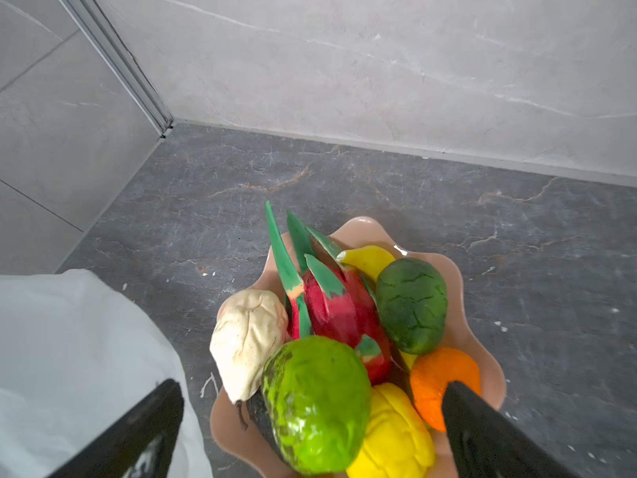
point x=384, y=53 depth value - 34.3 centimetres
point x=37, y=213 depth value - 47.2 centimetres
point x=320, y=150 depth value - 45.1 centimetres
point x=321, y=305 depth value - 22.6 centimetres
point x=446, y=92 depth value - 34.9 centimetres
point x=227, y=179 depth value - 46.1 centimetres
